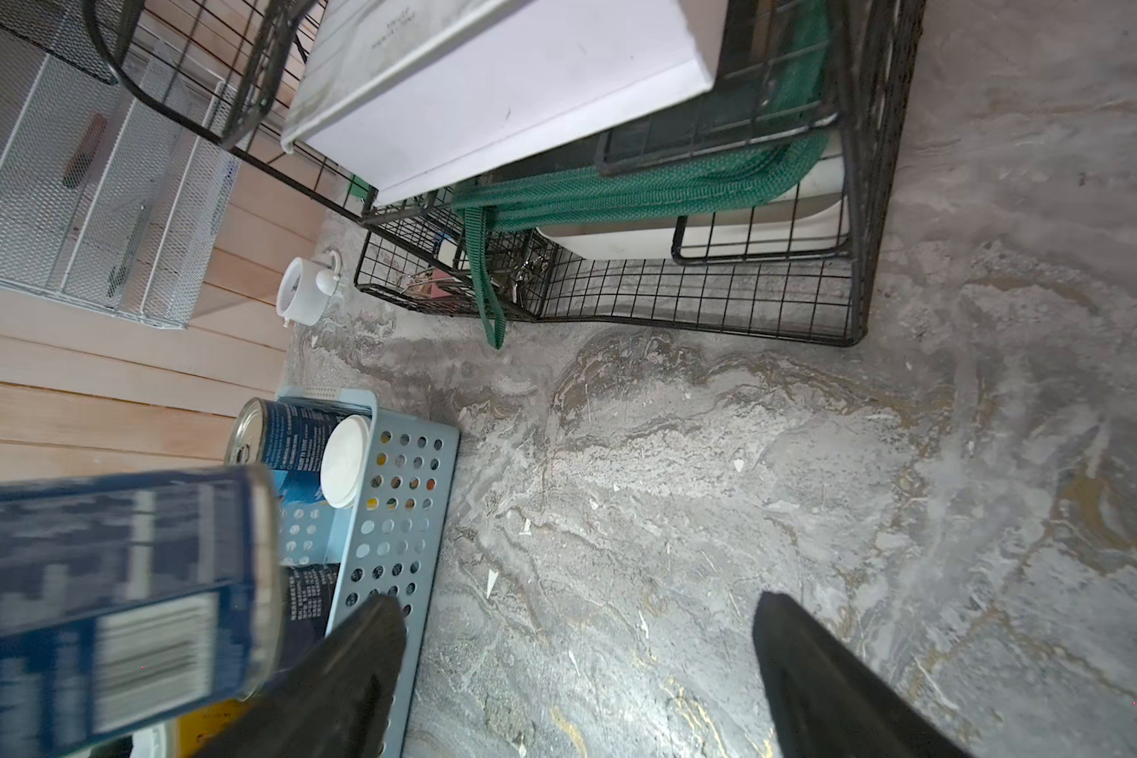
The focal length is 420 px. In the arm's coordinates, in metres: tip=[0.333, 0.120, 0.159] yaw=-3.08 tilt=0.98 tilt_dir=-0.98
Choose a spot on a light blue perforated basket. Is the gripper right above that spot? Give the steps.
Light blue perforated basket: pixel (406, 512)
Spot straight below the gripper: (766, 570)
Error right in the picture ≈ -0.252 m
Error up in the picture ≈ 0.028 m
Picture right, in the arm's axes = (cos(yaw), sin(yaw)) = (cos(-3.08), sin(-3.08)) = (-0.998, -0.062)
Picture up, in the arm's axes = (-sin(yaw), cos(yaw)) = (0.062, -0.998)
Move = error right × picture right + error up × picture up = -0.252 × (-0.998, -0.062) + 0.028 × (0.062, -0.998) = (0.253, -0.012) m
New position = tip + move = (0.333, 0.120) + (0.253, -0.012) = (0.586, 0.108) m
Distance to move = √(0.253² + (-0.012)²) = 0.253 m
Lined up (within 0.02 m)? 0.253 ≥ 0.02, so no
